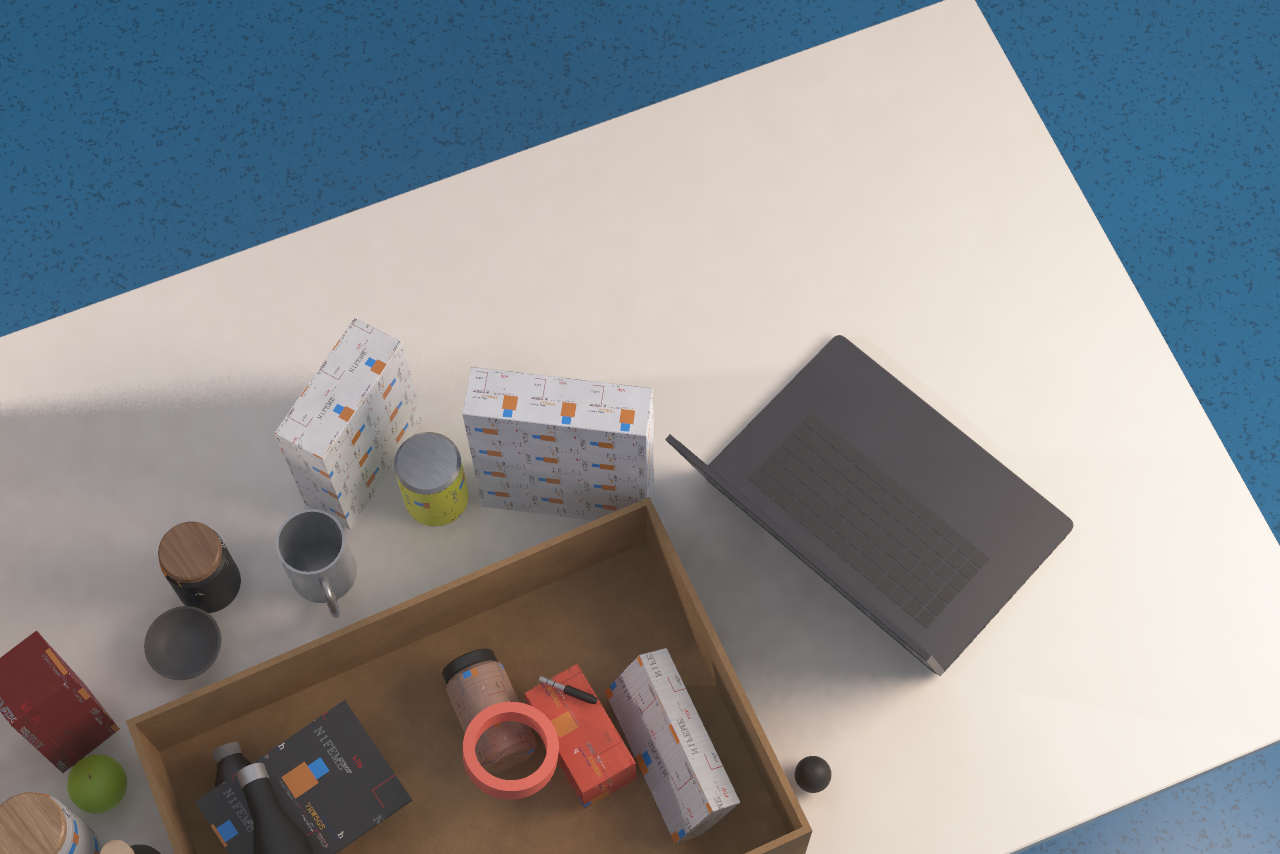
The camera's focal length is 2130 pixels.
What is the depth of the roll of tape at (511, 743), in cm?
228.4
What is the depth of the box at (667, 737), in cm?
224.6
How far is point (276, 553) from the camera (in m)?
2.42
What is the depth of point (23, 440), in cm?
247.2
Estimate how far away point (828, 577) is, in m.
2.17
